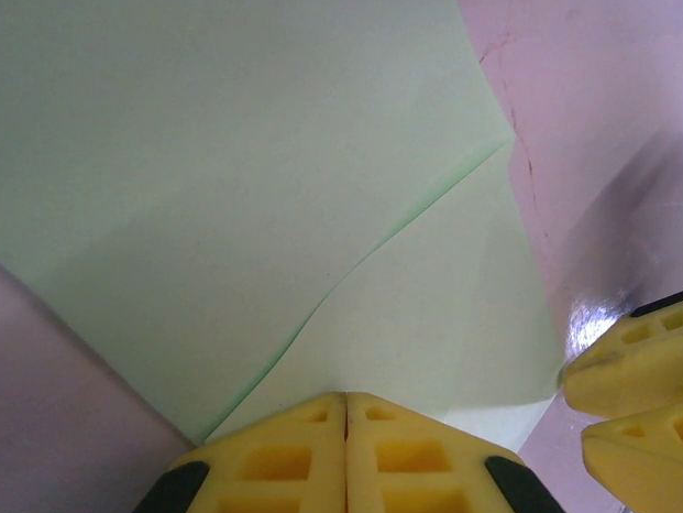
The camera sees the spot at [67, 480] at a depth of 6.5 cm.
The camera sees the sheet @ [207, 155] at a depth of 6.9 cm.
The camera sees the spot at [37, 372] at a depth of 6.1 cm.
The camera sees the spot at [144, 418] at a depth of 7.1 cm.
